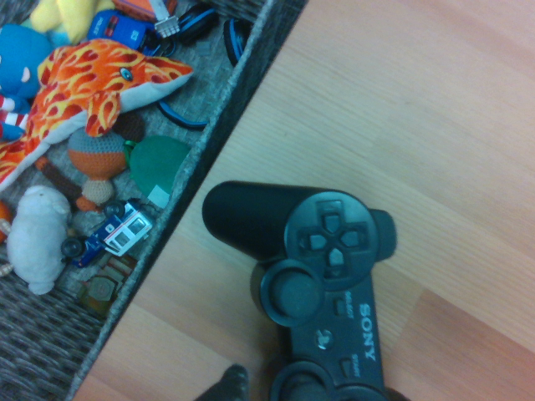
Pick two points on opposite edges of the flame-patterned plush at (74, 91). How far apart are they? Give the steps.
True size ≈ 12.5 cm
Edge pixels: (53, 52), (99, 135)
Apparent size = √((99 − 53)² + (135 − 52)²) = 95 px
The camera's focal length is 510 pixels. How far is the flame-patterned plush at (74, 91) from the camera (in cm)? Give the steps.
Depth = focal length × true size ÷ apparent size = 510 × 12.5 ÷ 95 = 67.1 cm
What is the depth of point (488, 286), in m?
0.278
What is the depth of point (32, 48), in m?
0.647
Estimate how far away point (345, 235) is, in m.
0.234
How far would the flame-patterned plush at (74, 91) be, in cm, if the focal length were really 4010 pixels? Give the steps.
Depth = focal length × true size ÷ apparent size = 4010 × 12.5 ÷ 95 = 527.6 cm
